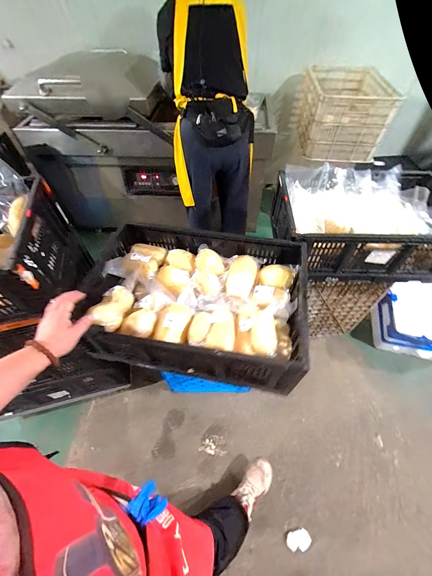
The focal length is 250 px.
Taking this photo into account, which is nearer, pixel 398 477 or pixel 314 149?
pixel 398 477

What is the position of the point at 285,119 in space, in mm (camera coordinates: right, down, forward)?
(511, -1235, 1805)

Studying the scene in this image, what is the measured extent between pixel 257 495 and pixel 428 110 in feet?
8.321

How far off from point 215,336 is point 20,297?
1.568ft

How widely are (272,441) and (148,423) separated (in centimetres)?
57.3

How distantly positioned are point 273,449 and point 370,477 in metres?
0.418

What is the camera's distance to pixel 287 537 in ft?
3.031

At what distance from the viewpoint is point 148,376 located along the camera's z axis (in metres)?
1.246

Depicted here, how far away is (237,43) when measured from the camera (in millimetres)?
969

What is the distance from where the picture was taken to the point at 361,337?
1.386 m

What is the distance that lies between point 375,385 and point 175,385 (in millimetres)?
1017

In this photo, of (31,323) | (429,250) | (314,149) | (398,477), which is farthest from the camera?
(314,149)

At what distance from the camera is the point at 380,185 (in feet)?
3.067

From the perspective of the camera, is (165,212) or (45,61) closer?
(45,61)

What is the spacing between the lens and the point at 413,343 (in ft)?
4.017

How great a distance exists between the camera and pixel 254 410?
3.872 feet

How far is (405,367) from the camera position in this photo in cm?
135.4

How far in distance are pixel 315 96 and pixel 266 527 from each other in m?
1.893

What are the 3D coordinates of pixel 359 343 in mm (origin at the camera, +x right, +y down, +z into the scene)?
(801, 312, 1379)

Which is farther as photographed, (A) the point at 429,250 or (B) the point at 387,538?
(B) the point at 387,538

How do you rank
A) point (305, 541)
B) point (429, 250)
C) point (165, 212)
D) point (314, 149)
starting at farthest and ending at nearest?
point (165, 212) > point (314, 149) > point (305, 541) > point (429, 250)

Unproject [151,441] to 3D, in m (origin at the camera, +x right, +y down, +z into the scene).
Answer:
(-0.294, 0.694, 1.117)

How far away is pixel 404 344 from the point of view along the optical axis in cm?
125.0
